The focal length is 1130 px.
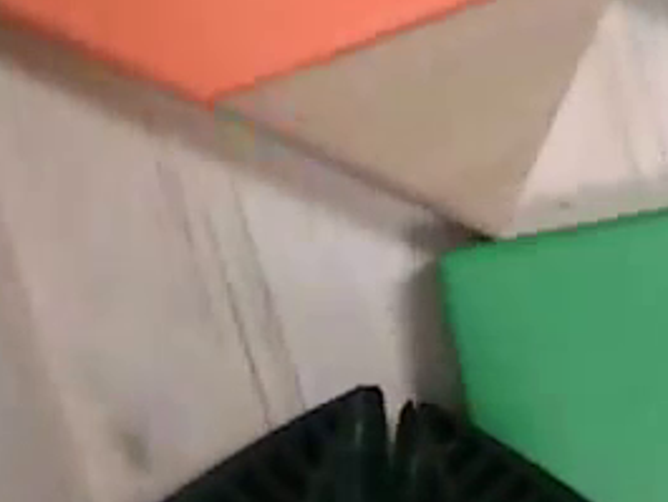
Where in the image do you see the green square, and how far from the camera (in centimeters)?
[631,369], 13.2 centimeters

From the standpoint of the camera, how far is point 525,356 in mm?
134

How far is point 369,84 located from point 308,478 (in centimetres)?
4.9

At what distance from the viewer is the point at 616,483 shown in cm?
13.2

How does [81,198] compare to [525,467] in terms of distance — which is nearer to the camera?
[525,467]

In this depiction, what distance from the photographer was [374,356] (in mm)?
145

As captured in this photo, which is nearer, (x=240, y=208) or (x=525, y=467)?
(x=525, y=467)

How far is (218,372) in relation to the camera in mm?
147

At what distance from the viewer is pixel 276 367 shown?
14.6 cm

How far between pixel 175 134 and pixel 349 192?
0.077 feet

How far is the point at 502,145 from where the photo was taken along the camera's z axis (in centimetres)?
13.5

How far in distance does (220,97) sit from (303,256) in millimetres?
23

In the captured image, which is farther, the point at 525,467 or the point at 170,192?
the point at 170,192

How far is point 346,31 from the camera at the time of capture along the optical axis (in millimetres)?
137

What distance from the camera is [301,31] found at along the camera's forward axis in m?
0.138

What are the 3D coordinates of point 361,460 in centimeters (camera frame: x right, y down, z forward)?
(0.3, 2.2, 12.1)

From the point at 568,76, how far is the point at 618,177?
1.6cm

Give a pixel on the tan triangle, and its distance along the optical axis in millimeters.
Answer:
[432, 102], 136 millimeters

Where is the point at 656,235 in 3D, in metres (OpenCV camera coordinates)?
(0.038, -0.002, 0.132)
